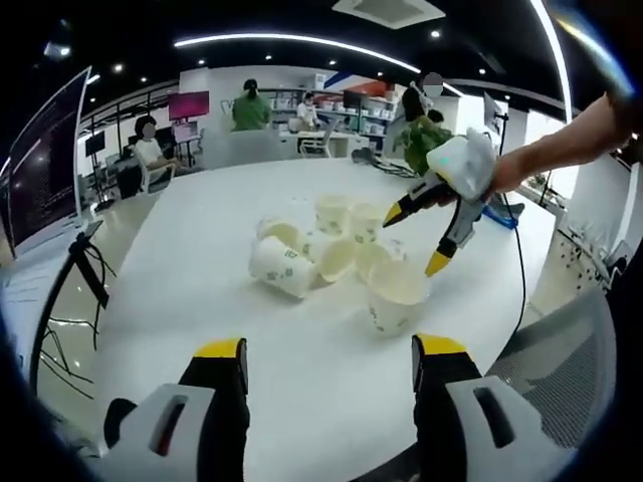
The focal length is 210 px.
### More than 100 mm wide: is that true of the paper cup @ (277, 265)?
no

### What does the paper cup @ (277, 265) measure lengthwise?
95 mm

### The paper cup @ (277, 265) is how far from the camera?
280 mm

